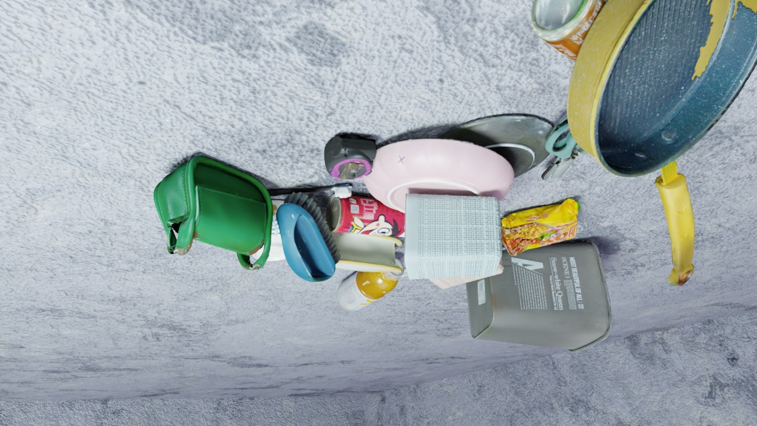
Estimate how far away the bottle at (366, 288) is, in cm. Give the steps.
Edge pixels: (340, 305), (401, 272)
True span ≈ 13.4 cm
Span in the image = √((401 - 340)² + (305 - 272)²) = 69 px
Focal length ≈ 540 px
Distance = focal length × true span / span in the image = 540 × 13.4 / 69 = 104.9 cm
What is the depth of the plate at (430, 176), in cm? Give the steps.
Edge pixels: (364, 183), (510, 164)
True span ≈ 18.6 cm
Span in the image = √((510 - 364)² + (183 - 164)²) = 147 px
Distance = focal length × true span / span in the image = 540 × 18.6 / 147 = 68.3 cm
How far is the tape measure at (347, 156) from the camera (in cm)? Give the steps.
Edge pixels: (324, 154), (376, 154)
True span ≈ 6.0 cm
Span in the image = 376 - 324 = 52 px
Distance = focal length × true span / span in the image = 540 × 6.0 / 52 = 62.3 cm
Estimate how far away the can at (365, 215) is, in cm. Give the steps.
Edge pixels: (326, 212), (404, 218)
True span ≈ 11.3 cm
Span in the image = √((404 - 326)² + (218 - 212)²) = 78 px
Distance = focal length × true span / span in the image = 540 × 11.3 / 78 = 78.2 cm
